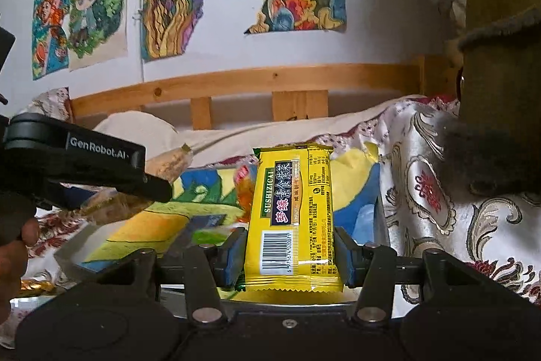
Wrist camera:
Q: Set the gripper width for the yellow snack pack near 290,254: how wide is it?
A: about 4.4 centimetres
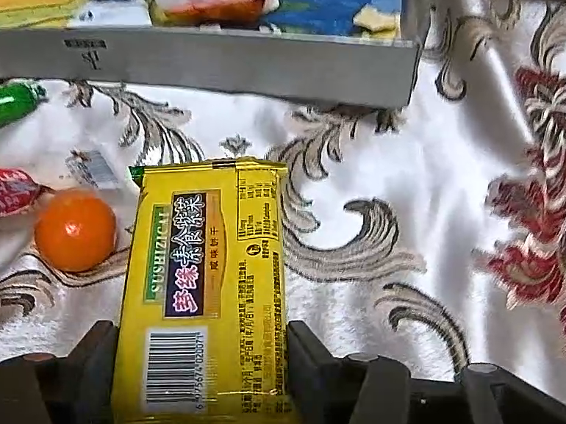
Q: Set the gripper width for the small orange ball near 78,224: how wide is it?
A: about 3.3 centimetres
